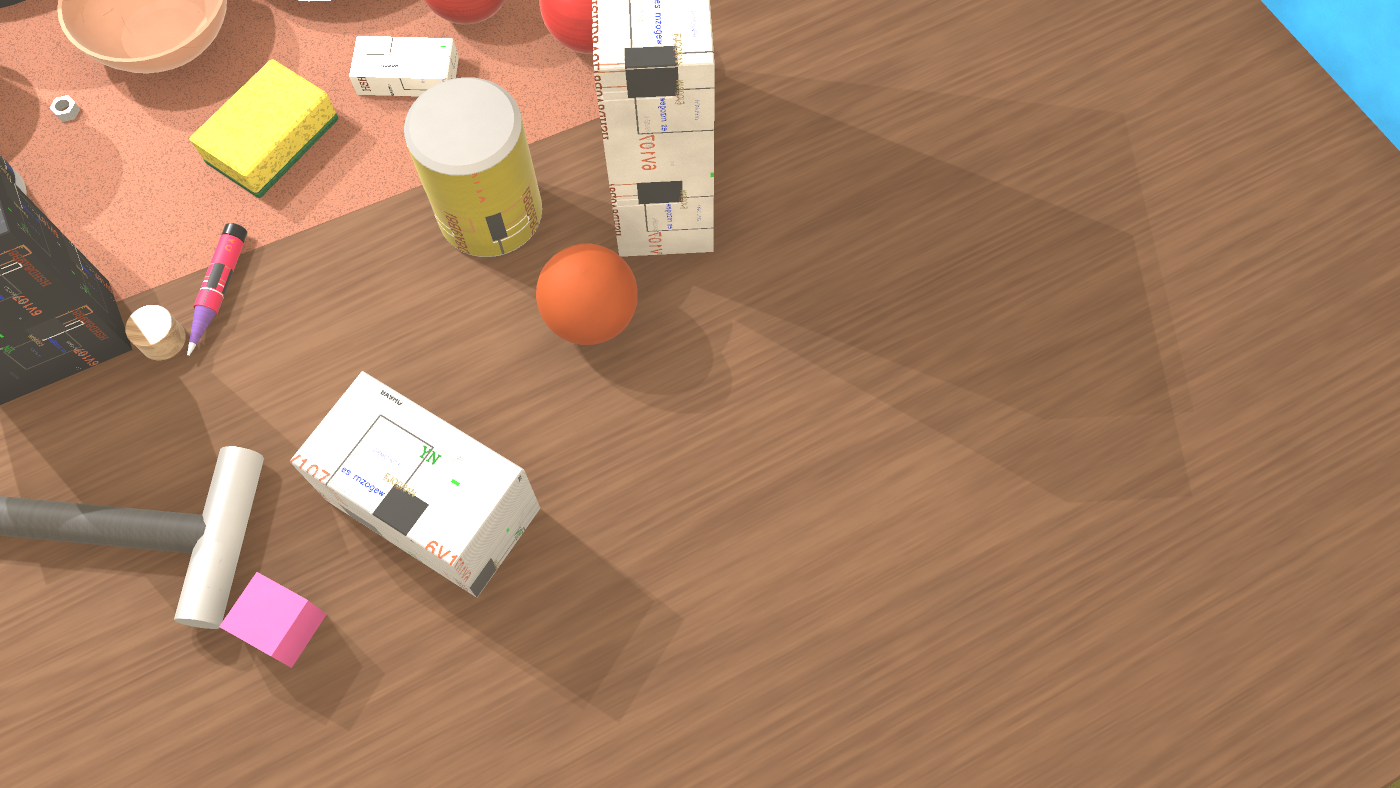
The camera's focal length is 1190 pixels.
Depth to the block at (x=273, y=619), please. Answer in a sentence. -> Measured from the camera, the block at (x=273, y=619) is 69.8 centimeters away.
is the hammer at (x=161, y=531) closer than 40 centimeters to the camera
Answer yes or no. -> no
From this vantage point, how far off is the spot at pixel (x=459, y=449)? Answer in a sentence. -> The camera sees the spot at pixel (x=459, y=449) at a depth of 69.8 centimeters.
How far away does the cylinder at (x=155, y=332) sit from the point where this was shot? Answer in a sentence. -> The distance between the lens and the cylinder at (x=155, y=332) is 78.8 centimeters.
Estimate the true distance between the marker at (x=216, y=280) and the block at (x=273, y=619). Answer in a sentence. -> The actual distance between the marker at (x=216, y=280) and the block at (x=273, y=619) is close to 25.2 centimeters.
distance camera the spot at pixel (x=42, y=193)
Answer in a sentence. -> The spot at pixel (x=42, y=193) is at a depth of 85.9 centimeters.
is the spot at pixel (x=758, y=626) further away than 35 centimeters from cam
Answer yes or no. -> yes
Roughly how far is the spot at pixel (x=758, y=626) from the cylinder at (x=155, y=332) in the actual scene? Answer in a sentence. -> The direct distance between the spot at pixel (x=758, y=626) and the cylinder at (x=155, y=332) works out to 44.0 centimeters.
